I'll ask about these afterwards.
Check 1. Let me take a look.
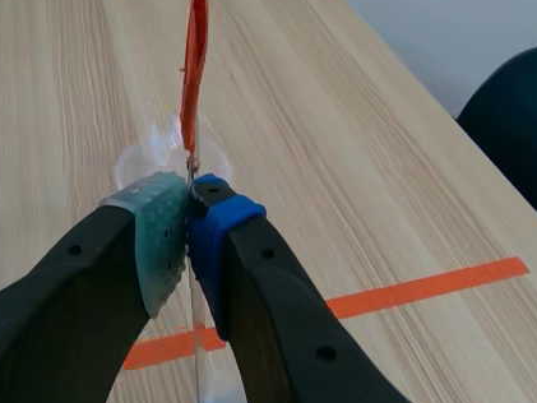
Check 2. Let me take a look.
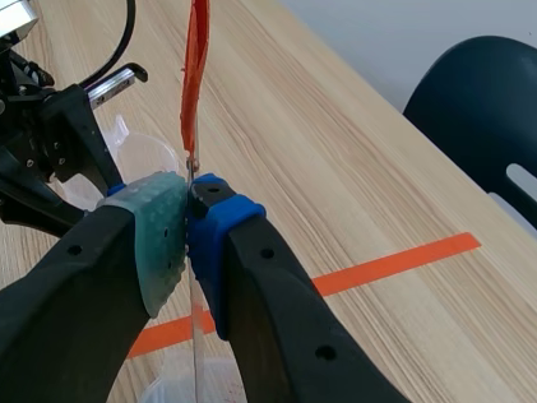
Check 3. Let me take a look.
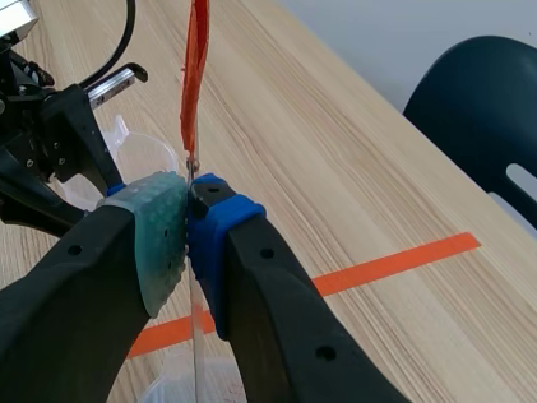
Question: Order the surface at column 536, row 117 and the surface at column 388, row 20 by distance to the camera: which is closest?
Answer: The surface at column 536, row 117

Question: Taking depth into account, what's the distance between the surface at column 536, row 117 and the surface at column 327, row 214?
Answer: 34.6 cm

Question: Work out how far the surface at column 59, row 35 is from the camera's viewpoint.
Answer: 68.4 cm

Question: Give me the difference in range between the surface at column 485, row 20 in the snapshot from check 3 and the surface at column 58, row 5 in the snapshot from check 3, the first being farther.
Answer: 24.9 cm

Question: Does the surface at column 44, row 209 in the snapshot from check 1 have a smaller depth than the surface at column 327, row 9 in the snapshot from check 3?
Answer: Yes

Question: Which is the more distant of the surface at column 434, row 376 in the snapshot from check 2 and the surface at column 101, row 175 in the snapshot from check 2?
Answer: The surface at column 434, row 376 in the snapshot from check 2

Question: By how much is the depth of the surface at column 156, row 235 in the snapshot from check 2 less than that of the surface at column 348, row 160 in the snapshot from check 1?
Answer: 46.4 cm

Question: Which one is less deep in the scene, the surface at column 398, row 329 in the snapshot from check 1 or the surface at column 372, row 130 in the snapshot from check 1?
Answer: The surface at column 398, row 329 in the snapshot from check 1

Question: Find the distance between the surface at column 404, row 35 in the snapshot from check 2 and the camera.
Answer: 108.0 cm

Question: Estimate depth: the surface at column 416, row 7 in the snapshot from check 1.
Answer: 106.6 cm

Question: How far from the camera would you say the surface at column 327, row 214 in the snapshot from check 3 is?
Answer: 51.0 cm

